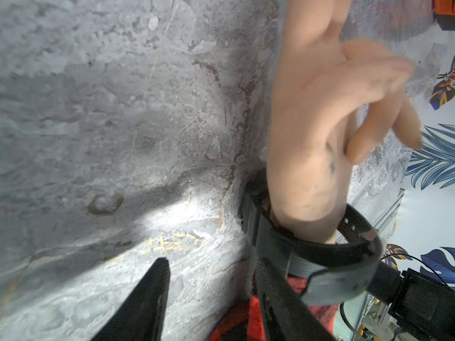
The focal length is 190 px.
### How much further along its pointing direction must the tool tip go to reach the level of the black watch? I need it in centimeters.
~0.8 cm

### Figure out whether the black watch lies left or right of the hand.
right

